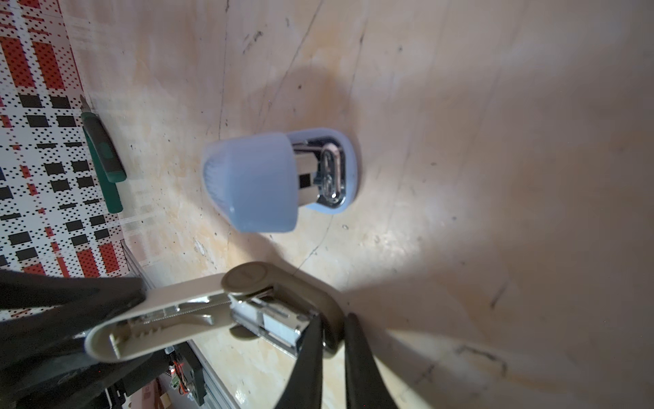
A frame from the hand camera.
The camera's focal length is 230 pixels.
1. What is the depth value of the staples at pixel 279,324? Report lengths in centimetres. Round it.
10cm.
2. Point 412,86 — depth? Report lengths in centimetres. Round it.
6cm.
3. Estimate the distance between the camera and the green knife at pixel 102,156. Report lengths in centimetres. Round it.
32cm.
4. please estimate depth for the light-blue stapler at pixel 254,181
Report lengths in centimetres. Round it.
5cm.
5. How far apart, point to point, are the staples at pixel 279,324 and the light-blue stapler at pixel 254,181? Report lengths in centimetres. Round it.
7cm.
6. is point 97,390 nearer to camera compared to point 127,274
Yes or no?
Yes.
